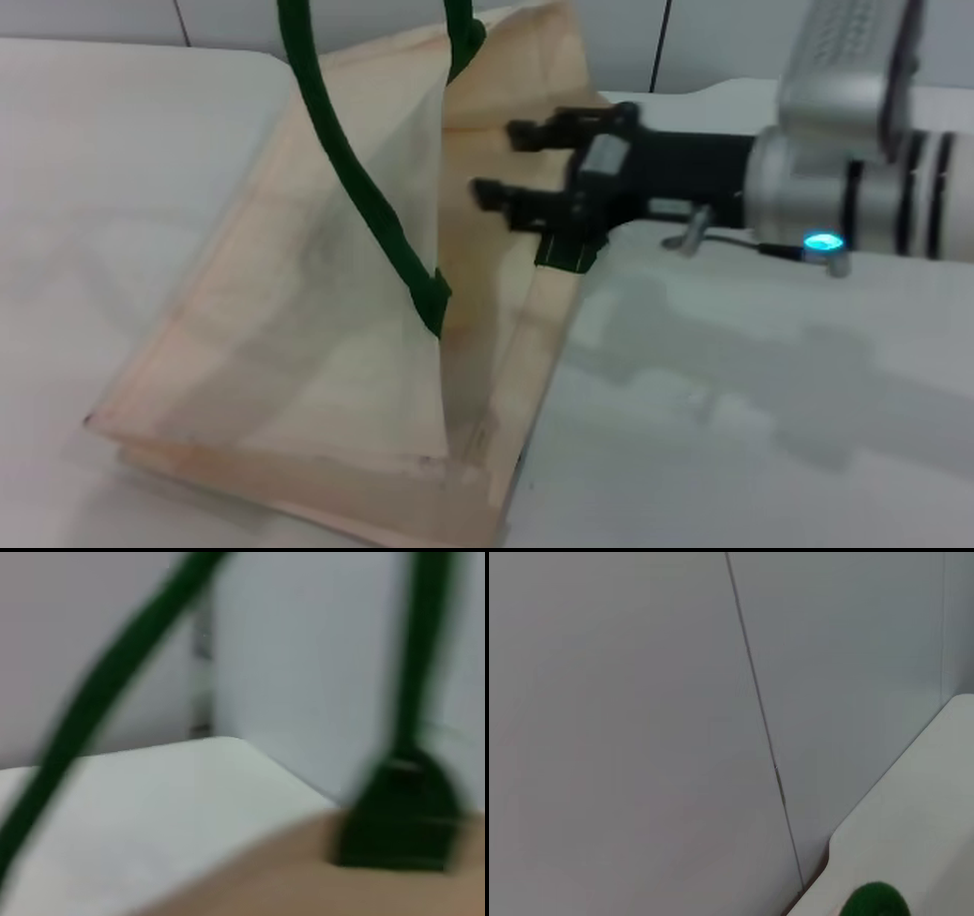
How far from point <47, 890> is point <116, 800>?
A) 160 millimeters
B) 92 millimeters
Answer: A
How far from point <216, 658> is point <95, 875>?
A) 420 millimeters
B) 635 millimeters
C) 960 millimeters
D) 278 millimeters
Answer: A
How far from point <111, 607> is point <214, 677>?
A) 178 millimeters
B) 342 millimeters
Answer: A
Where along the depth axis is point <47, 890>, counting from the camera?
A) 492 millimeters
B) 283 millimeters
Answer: A
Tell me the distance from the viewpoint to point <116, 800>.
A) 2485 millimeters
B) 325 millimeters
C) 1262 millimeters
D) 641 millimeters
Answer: D
